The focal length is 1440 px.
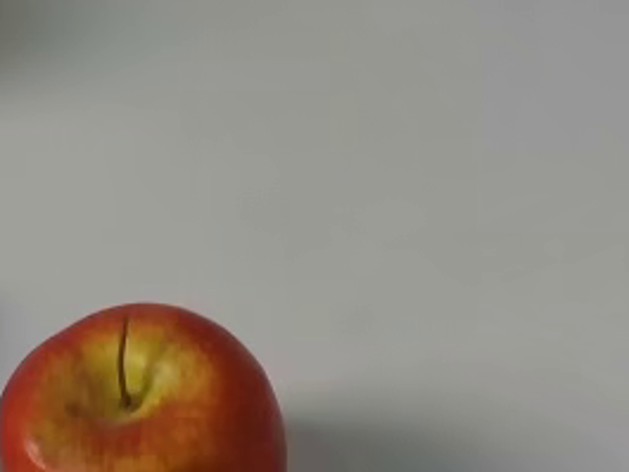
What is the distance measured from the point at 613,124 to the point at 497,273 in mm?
90

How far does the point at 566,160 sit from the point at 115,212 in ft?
0.540

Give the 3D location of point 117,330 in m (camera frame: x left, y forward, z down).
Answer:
(0.052, 0.382, 0.025)

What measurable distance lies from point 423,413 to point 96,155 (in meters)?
0.157

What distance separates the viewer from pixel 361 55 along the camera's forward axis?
0.567 meters

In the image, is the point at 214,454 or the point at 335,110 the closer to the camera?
the point at 214,454

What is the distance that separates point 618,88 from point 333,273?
146 mm

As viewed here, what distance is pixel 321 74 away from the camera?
559 millimetres

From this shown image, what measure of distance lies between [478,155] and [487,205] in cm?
2.4

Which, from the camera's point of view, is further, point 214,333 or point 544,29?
point 544,29

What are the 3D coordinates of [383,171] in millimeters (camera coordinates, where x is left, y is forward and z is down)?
(-25, 526, -23)

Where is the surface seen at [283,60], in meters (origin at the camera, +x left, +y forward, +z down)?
(0.012, 0.564, -0.068)

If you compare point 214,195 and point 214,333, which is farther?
point 214,195

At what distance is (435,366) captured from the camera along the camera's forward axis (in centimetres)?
47.0

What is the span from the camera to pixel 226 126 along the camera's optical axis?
0.537 metres

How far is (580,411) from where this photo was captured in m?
0.462

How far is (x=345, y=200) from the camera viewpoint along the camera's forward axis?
516 millimetres

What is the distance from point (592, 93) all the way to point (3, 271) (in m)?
0.233

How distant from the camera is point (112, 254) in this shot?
1.613 ft

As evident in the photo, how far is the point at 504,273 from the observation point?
0.498m

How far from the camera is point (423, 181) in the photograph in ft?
1.723
